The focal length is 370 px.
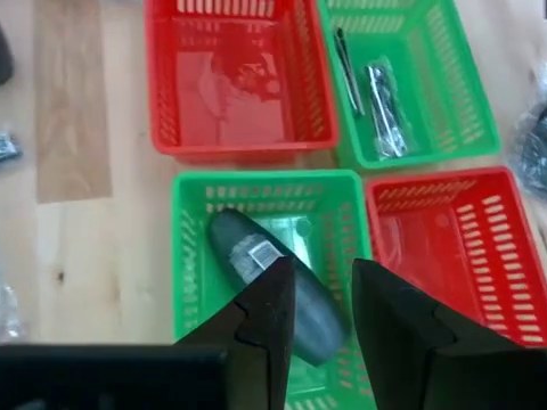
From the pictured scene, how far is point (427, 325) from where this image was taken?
0.210 ft

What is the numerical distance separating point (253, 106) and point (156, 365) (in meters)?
0.27

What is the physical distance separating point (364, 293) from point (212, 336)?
0.04m

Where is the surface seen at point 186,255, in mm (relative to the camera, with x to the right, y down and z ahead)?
(-49, 29, 211)

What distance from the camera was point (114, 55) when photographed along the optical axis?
0.925 ft

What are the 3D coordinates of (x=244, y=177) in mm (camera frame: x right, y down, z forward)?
(-17, -16, 215)

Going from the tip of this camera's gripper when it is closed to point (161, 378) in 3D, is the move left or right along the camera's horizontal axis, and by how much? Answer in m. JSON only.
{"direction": "left", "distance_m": 0.026}

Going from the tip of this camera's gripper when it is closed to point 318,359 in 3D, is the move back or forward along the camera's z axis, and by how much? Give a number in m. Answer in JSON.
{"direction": "forward", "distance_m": 0.101}

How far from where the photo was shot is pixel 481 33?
356 millimetres

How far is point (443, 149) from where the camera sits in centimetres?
29.7

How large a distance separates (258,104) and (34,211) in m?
0.17

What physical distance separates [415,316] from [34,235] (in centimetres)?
24.9

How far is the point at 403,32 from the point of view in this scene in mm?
324

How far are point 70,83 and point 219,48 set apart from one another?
0.372ft

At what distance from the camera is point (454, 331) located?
0.06m

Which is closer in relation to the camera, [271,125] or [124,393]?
[124,393]

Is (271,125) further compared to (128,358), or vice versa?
(271,125)

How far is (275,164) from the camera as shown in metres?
0.28

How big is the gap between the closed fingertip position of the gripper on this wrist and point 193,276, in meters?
0.13

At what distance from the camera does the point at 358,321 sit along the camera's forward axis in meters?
0.10

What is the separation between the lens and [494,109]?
0.33 metres

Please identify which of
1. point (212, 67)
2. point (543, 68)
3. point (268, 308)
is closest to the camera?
point (268, 308)

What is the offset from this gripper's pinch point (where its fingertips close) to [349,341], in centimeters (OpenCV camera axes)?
(3.3, 6.6, 12.0)

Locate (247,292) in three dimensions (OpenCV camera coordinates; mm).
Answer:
(-5, 19, 79)

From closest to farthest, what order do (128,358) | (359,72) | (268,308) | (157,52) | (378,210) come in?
(128,358) → (268,308) → (157,52) → (378,210) → (359,72)

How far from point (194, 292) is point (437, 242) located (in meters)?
0.19

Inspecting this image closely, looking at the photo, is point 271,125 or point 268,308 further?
point 271,125
